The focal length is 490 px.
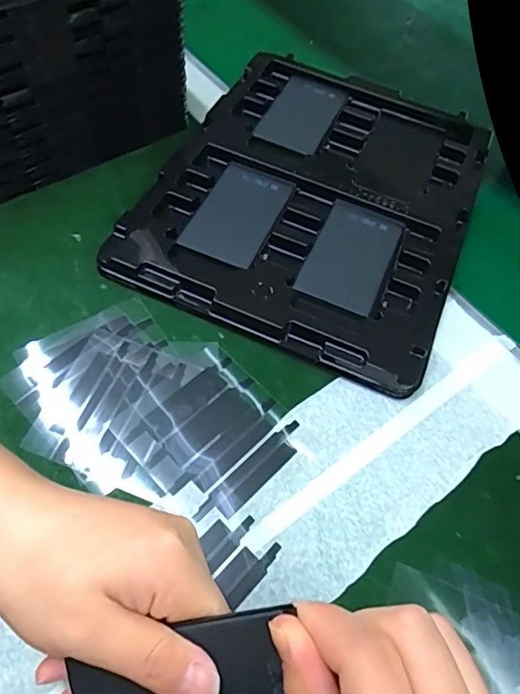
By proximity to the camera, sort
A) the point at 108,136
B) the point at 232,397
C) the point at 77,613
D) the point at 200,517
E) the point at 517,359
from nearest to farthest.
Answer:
the point at 77,613, the point at 200,517, the point at 232,397, the point at 517,359, the point at 108,136

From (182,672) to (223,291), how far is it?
0.20 meters

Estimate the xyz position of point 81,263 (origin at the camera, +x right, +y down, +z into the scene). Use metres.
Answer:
(-0.120, -0.056, 0.330)

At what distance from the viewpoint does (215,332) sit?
31.5 centimetres

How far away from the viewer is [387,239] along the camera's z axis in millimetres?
351

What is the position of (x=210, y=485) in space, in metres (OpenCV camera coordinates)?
(-0.027, 0.075, 0.266)

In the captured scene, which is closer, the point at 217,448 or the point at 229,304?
the point at 217,448

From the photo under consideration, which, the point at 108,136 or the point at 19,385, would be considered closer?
the point at 19,385

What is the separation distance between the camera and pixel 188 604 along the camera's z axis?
181 mm

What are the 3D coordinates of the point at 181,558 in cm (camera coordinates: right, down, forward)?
(-2.9, 7.9, 18.3)

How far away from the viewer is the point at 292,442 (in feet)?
0.93

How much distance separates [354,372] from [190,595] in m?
0.16

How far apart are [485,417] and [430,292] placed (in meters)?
0.09

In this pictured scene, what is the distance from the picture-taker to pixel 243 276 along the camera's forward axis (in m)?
0.32

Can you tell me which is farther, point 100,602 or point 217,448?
point 217,448

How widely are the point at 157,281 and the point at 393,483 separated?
0.19m

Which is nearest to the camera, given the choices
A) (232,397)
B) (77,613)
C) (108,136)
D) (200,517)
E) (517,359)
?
(77,613)

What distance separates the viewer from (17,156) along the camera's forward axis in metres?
0.34

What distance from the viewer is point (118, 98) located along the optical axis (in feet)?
1.16

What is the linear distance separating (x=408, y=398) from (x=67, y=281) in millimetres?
231

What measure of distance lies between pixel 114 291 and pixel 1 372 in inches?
3.30

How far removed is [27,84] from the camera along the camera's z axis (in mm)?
306

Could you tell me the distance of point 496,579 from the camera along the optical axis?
254mm
